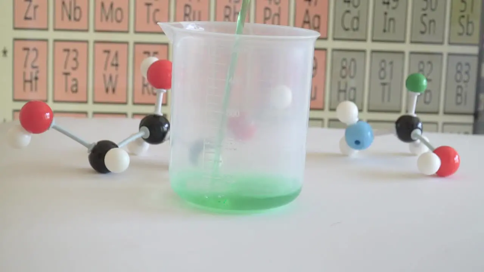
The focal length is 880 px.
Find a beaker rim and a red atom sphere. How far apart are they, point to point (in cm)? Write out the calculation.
Beaker rim: at (291, 35), depth ≈ 58.9 cm
Red atom sphere: at (36, 117), depth ≈ 61.2 cm
Difference across the image ≈ 18.4 cm
Depth difference = 61.2 − 58.9 = 2.3 cm
Straight-line distance = √(difference across the image² + depth difference²) = √(18.4² + 2.3²) = 18.5 cm
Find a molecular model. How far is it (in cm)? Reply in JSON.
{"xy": [104, 148], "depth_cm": 62.9}
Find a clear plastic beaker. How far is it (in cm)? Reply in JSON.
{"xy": [240, 116], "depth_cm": 54.0}
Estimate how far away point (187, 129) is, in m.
0.56
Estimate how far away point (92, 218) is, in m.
0.53
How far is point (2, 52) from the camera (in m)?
0.92
